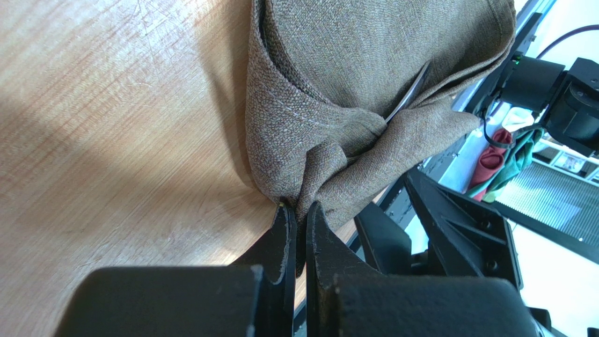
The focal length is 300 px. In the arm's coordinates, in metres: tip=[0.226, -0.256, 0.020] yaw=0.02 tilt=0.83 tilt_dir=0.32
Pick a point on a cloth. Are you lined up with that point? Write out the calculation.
Cloth: pixel (342, 50)
Where the gripper would land if lowered vertically: (280, 195)
Gap right in the picture ~ 0.030 m
Gap up in the picture ~ 0.068 m
Picture right, in the arm's axes = (cos(yaw), sin(yaw)) = (cos(0.02), sin(0.02)) = (1.000, 0.020)
Picture up, in the arm's axes = (-sin(yaw), cos(yaw)) = (-0.020, 1.000)
Move = gap right * picture right + gap up * picture up = 0.030 * (1.000, 0.020) + 0.068 * (-0.020, 1.000) = (0.029, 0.069) m
Target = tip + move = (0.226, -0.256) + (0.029, 0.069) = (0.255, -0.187) m
Distance to move = sqrt(0.029**2 + 0.069**2) = 0.075 m
Lined up (within 0.02 m)? 0.075 >= 0.02, so no
